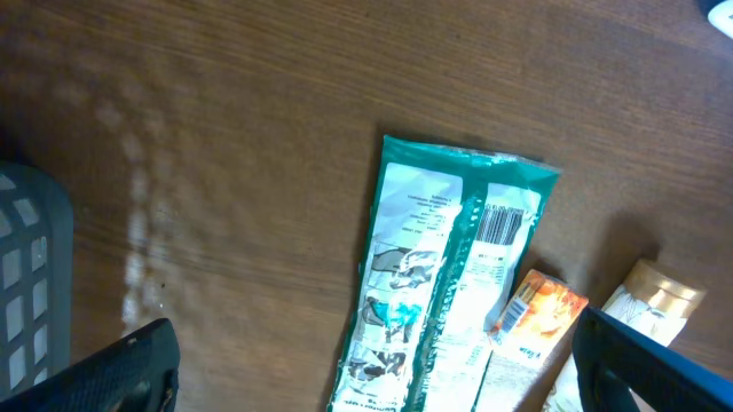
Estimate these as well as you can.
Which half of a non-mirrored copy of this photo contains the orange packet at (543,309), left or right?
Right.

Which side of the barcode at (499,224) do I nudge, left or right, so it ends up farther from the middle of the image?
Left.

Sharing only one half of the picture, right or left, which half would mostly show the barcode?
Right.

